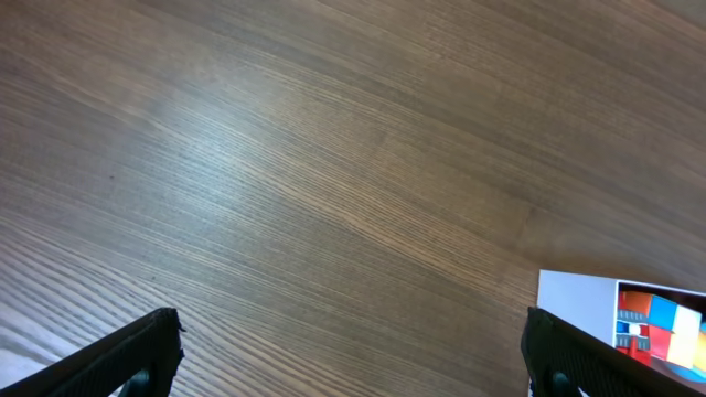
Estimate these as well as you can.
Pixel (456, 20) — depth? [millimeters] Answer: 374 millimeters
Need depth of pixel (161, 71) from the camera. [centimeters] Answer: 33 centimeters
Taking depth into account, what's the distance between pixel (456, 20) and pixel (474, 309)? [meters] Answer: 0.29 meters
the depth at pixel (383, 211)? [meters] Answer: 0.34 meters
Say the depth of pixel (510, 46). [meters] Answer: 0.38 meters
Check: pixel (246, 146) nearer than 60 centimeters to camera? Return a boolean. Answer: True
